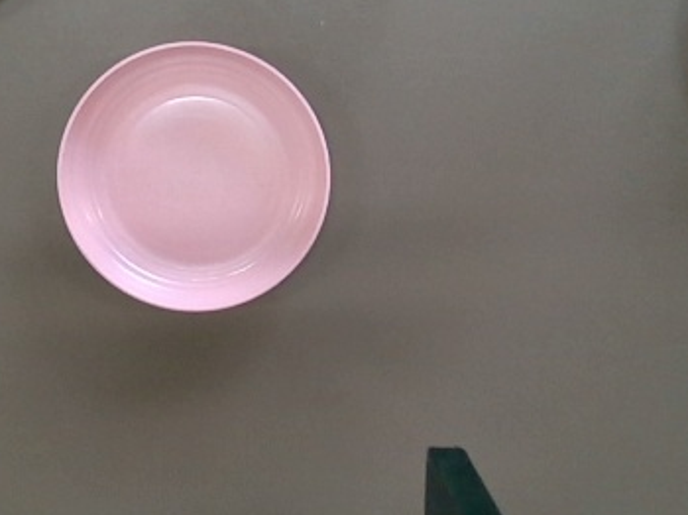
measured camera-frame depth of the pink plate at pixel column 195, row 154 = 0.57 m
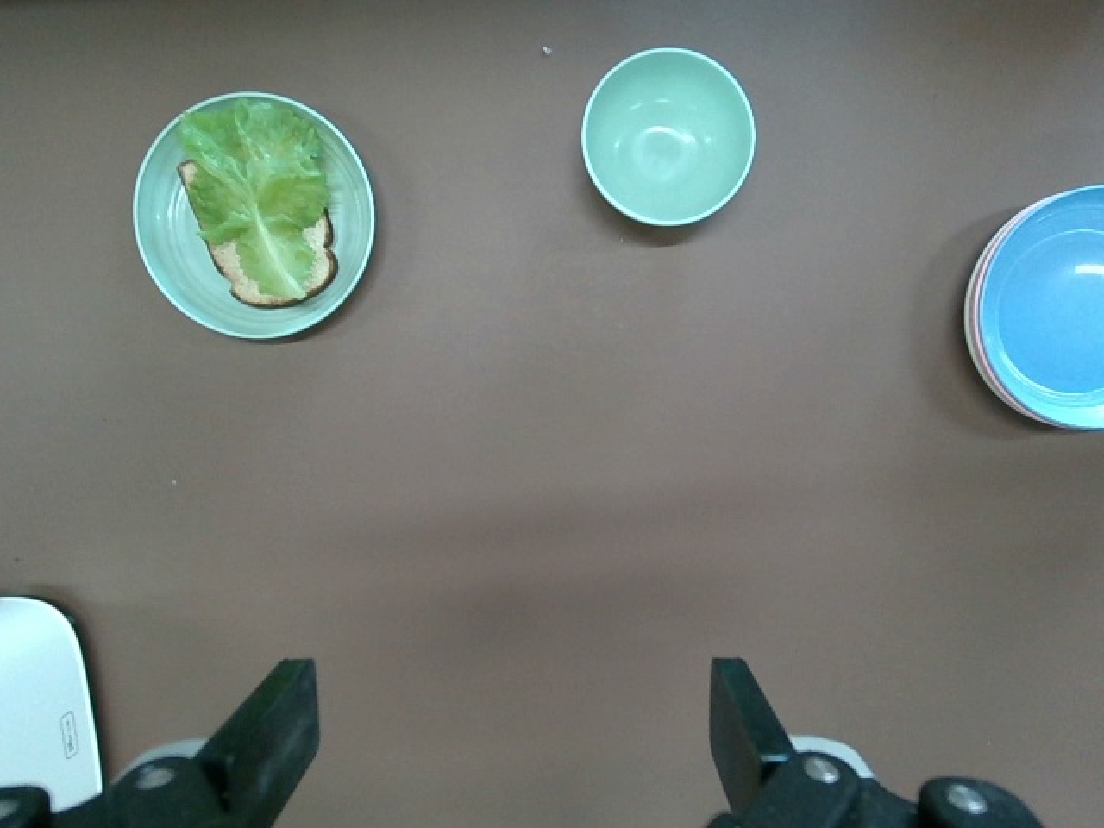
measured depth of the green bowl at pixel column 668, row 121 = 0.55 m
